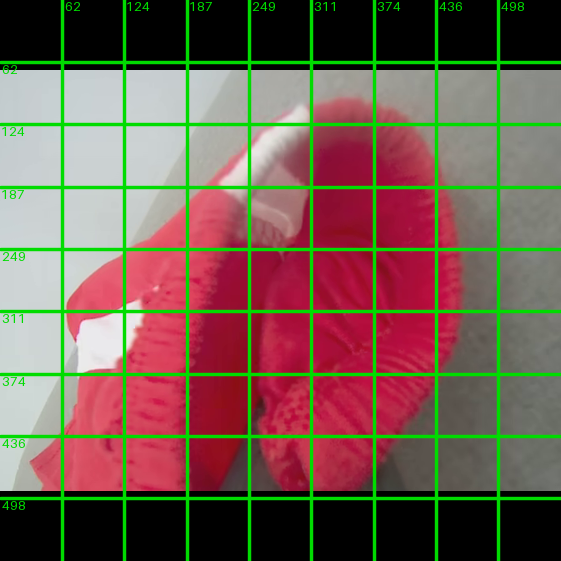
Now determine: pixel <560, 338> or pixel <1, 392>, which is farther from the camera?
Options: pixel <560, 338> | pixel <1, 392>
pixel <1, 392>
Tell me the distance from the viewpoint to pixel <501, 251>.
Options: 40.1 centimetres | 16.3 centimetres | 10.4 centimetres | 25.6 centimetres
10.4 centimetres
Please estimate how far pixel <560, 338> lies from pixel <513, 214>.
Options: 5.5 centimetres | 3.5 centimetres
3.5 centimetres
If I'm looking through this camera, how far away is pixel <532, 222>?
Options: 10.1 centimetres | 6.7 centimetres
10.1 centimetres
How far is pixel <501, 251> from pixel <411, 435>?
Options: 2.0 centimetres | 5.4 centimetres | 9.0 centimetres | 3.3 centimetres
5.4 centimetres
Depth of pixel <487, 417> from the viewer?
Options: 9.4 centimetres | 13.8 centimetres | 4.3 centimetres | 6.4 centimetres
9.4 centimetres
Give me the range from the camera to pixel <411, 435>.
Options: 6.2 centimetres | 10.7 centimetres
10.7 centimetres
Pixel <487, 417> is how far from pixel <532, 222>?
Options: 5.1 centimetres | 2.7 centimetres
5.1 centimetres
